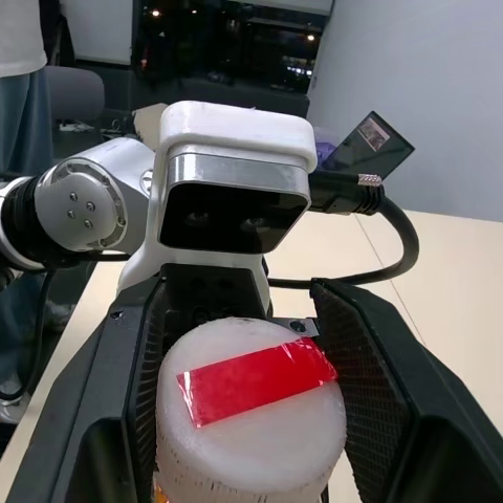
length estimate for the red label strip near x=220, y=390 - 2.9 centimeters
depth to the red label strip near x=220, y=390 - 7.9 centimeters
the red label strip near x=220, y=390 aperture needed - 1.0 centimeters
